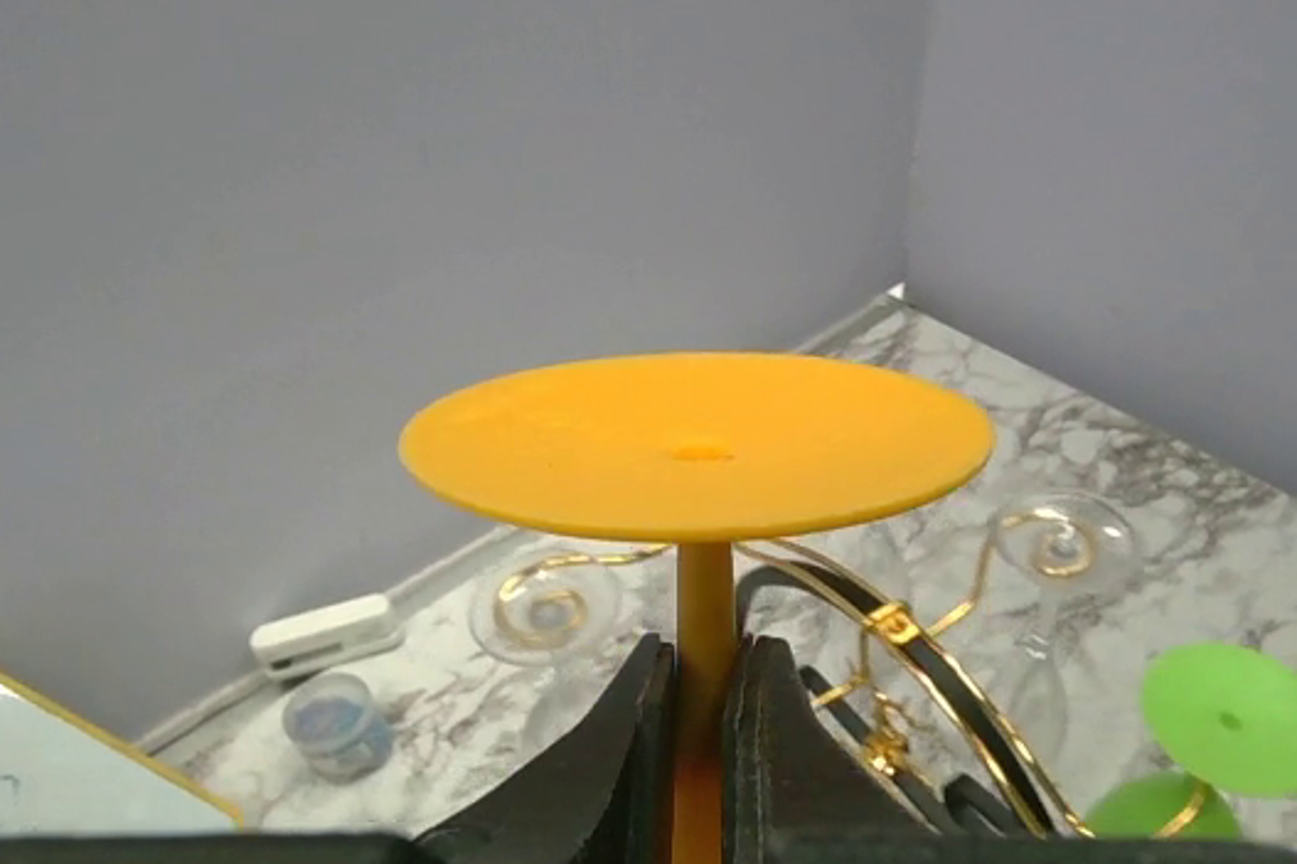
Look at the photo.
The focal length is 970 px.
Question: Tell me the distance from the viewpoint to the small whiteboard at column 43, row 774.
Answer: Roughly 57.9 cm from the viewpoint.

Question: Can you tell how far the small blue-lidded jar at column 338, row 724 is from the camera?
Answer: The depth is 65.6 cm.

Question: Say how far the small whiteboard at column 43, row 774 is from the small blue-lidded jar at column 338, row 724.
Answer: Approximately 16.7 cm.

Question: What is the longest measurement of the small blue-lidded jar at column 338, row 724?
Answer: I'd say 7.7 cm.

